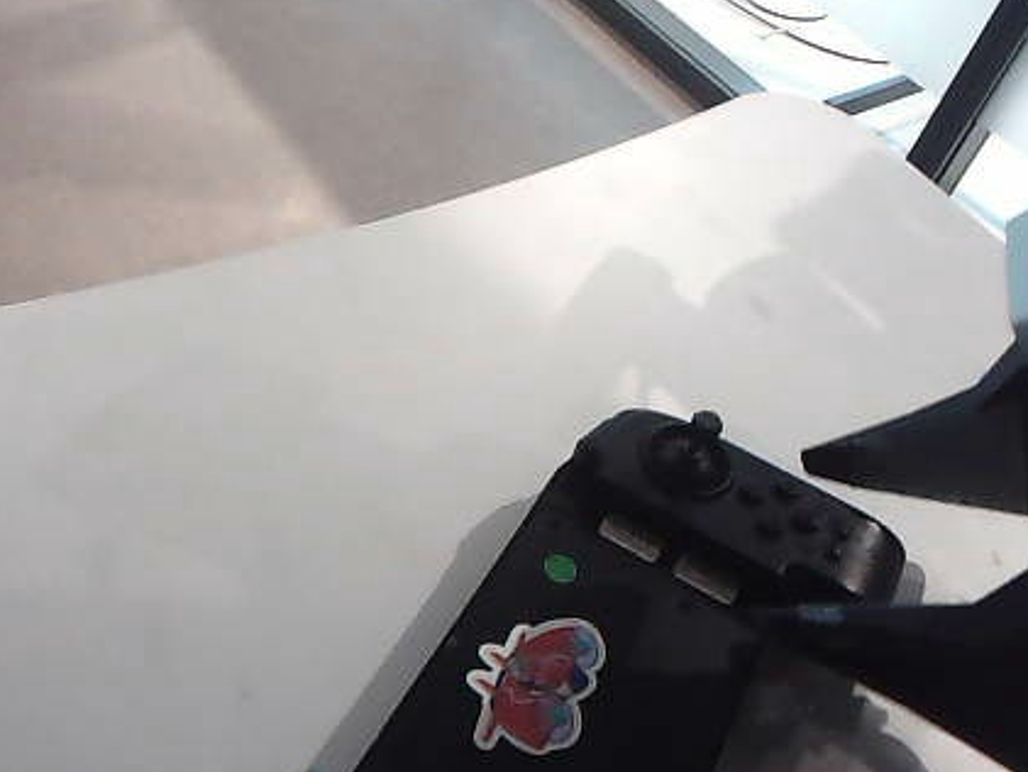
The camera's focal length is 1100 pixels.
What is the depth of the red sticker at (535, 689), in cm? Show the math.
True size ≈ 3.6 cm
Edges: (535, 626), (535, 753)
Size in pixels = 753 − 626 = 127 px
Distance from the camera = focal length × true size / size in pixels = 1100 × 3.6 / 127 = 31.2 cm
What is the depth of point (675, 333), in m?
0.455
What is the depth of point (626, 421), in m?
0.378
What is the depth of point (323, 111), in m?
1.693
